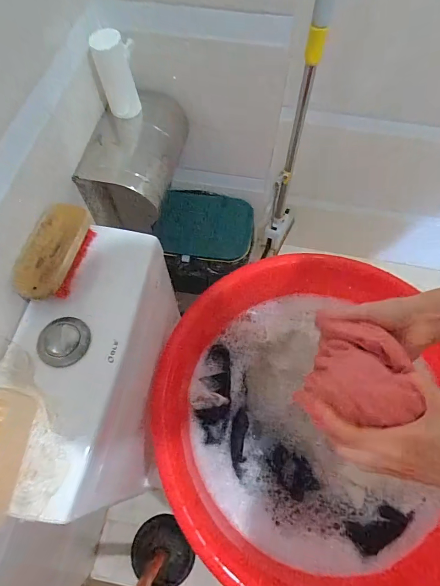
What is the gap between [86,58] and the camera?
47.3 cm

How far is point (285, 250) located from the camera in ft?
4.38

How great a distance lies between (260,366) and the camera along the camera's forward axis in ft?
2.06

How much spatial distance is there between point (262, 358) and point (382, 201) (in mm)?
745

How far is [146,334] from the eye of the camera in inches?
21.94

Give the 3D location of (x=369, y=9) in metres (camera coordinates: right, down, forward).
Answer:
(0.280, -0.530, 0.645)

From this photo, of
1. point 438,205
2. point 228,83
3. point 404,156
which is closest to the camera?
point 228,83

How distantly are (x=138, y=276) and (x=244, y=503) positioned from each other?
1.247 ft

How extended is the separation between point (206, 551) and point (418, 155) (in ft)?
3.29

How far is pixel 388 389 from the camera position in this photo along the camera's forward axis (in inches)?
11.50

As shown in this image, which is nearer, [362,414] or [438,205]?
[362,414]

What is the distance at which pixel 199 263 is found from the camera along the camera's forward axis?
2.376ft

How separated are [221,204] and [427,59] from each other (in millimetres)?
552

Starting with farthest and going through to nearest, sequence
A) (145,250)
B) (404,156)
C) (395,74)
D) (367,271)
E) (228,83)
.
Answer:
(404,156), (395,74), (367,271), (228,83), (145,250)

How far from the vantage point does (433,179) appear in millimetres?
989

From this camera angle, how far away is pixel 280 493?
0.54 m

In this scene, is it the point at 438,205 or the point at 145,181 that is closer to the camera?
the point at 145,181

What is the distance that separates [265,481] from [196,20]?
0.69m

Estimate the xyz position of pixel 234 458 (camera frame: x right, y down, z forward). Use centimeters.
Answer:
(2.4, 26.7, 55.7)

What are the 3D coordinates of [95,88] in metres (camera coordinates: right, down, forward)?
(-0.181, -0.297, 0.504)

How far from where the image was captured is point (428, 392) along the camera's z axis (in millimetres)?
293

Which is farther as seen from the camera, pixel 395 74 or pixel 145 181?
pixel 395 74

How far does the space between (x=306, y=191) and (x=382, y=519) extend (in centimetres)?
84.8
